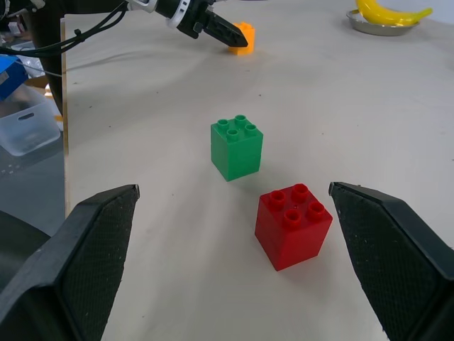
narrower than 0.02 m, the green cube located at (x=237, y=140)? No
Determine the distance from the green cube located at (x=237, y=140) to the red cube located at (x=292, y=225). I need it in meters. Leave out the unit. 0.084
